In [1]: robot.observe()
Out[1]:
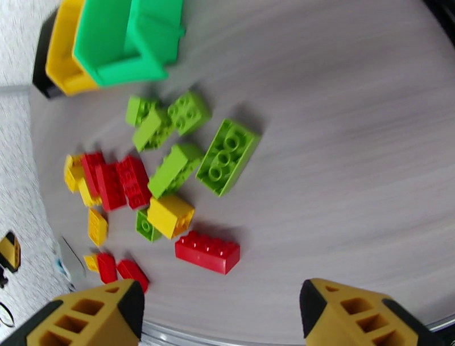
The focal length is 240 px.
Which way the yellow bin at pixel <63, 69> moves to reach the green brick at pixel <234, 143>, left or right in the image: right.
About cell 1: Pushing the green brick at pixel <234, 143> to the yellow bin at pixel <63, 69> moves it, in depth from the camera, farther
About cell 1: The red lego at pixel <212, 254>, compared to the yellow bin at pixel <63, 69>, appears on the right side in the image.
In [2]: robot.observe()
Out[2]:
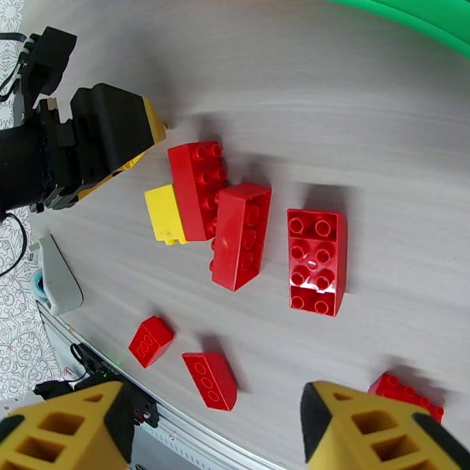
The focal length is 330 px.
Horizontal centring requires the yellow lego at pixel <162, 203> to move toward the right.
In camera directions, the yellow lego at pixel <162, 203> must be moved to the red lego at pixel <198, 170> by 27 millimeters to the right, 18 millimeters up and 22 millimeters back.
